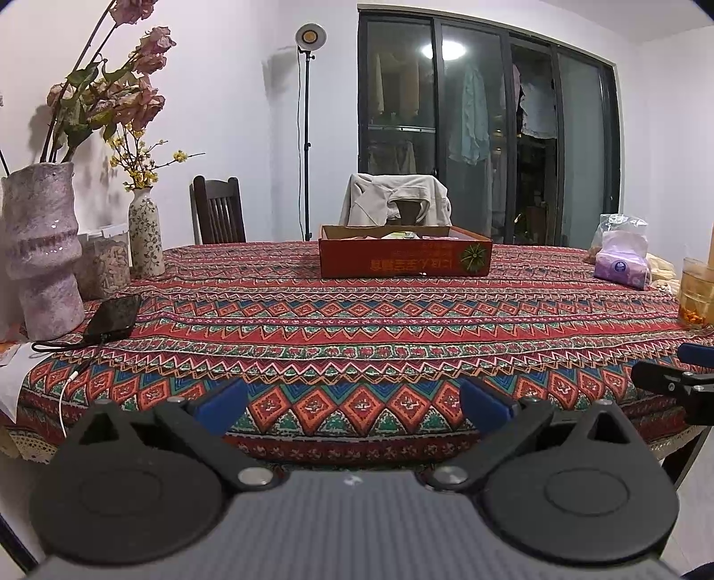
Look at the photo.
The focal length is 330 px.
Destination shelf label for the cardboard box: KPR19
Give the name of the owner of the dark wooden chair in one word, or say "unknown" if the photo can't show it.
Unknown
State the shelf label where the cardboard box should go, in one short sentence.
The cardboard box should go to the shelf labelled KPR19.
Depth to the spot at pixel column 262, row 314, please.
roughly 422 millimetres
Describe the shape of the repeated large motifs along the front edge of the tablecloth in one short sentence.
The large motifs are diamond-shaped.
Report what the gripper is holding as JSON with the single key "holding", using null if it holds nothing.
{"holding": null}
